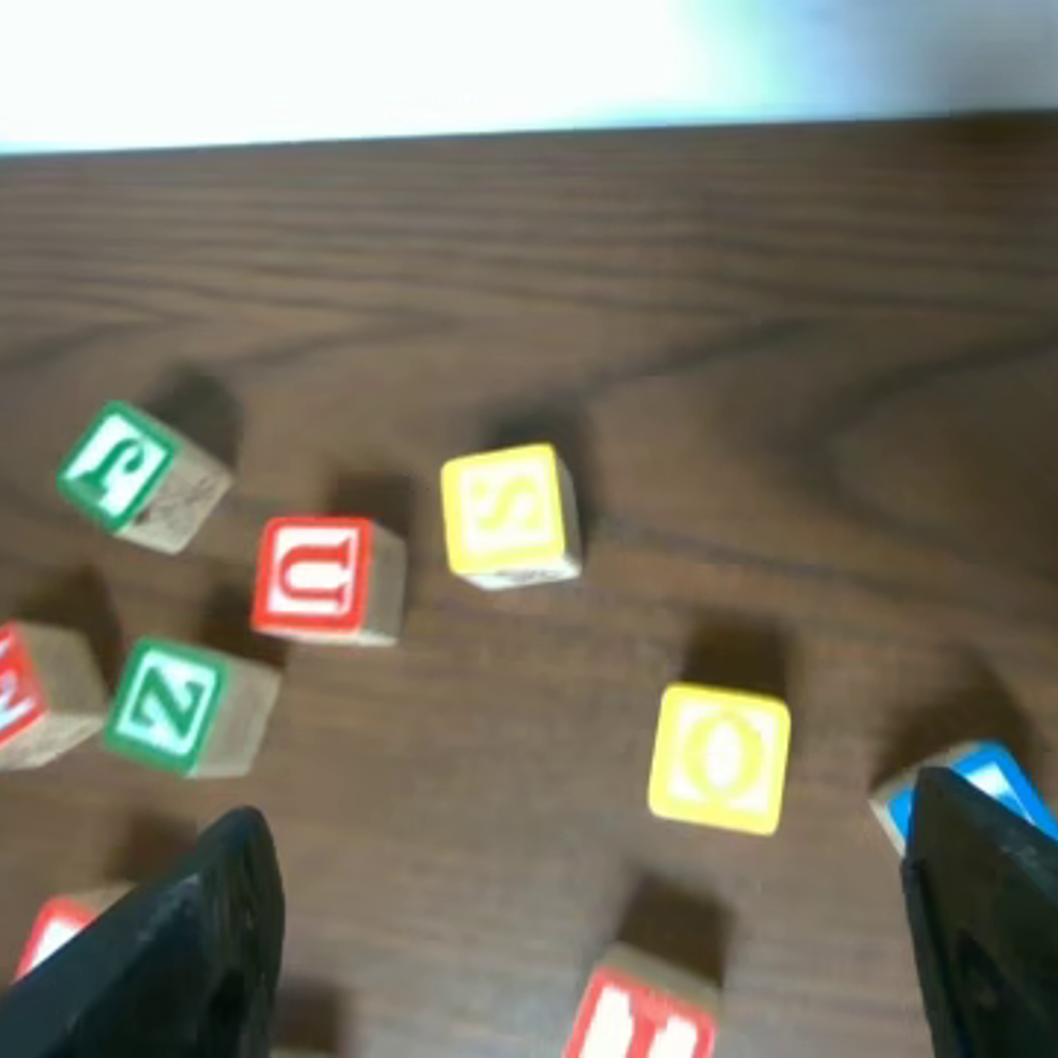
Could a parallel gripper set to 6 centimetres close around the yellow cube near x=721, y=759? Write 1 for yes and 0 for no.
1

Depth estimate for the yellow cube near x=721, y=759, please. Report lengths in cm. Number only.
22.0

